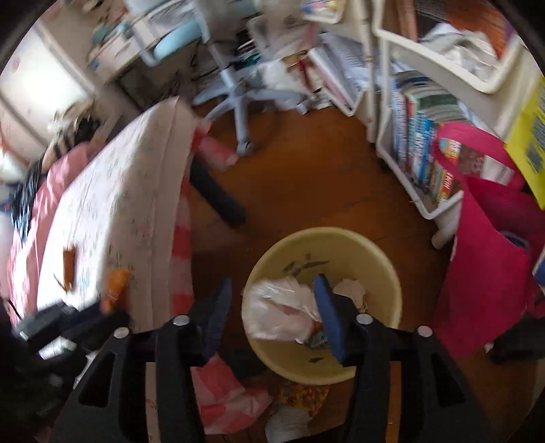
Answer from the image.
estimated depth of point <129, 162> = 0.230 metres.
point <333, 63> range from camera = 0.488 metres.
point <115, 287> observed depth = 0.152 metres.
